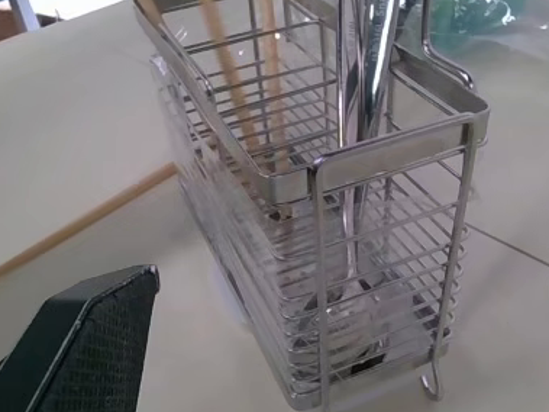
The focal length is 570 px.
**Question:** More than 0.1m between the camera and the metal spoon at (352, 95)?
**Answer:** yes

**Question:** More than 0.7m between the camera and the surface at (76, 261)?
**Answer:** no

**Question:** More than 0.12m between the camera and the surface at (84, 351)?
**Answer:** no

